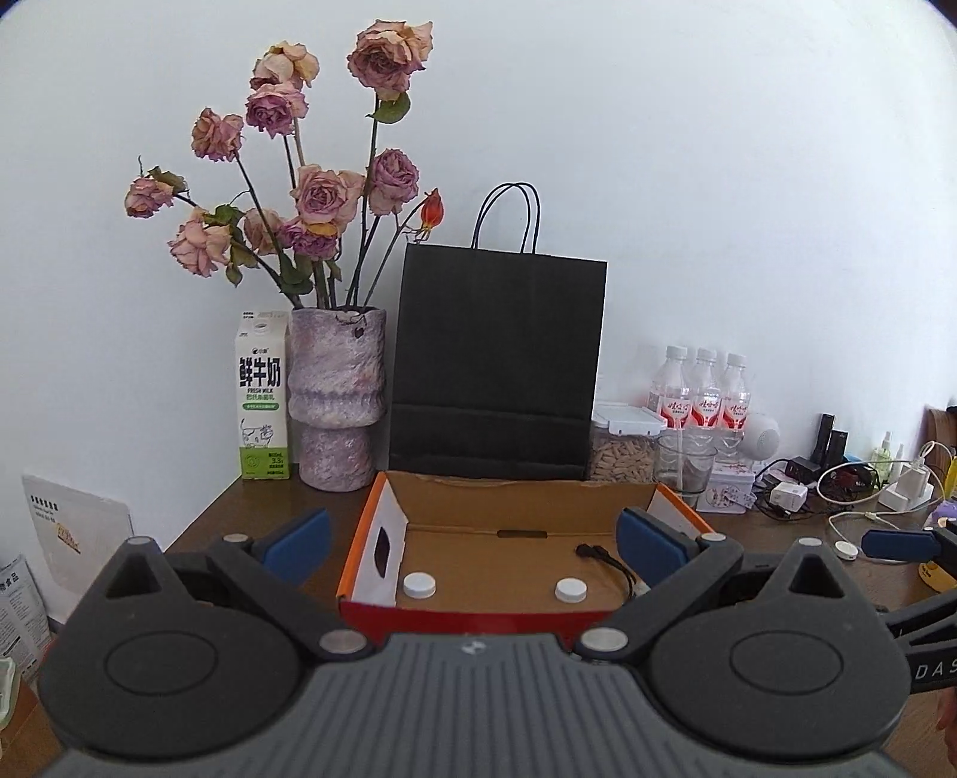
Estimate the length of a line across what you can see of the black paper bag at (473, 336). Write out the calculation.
Actual size ≈ 24.8 cm
Edges: (397, 329), (598, 348)
Size in pixels = √((598 − 397)² + (348 − 329)²) = 202 px
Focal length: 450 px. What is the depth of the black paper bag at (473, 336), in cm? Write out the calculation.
Distance = focal length × actual size ÷ size in pixels = 450 × 24.8 ÷ 202 = 55.2 cm
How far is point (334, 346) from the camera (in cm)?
51.7
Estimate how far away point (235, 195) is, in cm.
57.7
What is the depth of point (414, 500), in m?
0.487
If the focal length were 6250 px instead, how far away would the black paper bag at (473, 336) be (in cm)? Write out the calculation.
Distance = focal length × actual size ÷ size in pixels = 6250 × 24.8 ÷ 202 = 767.3 cm
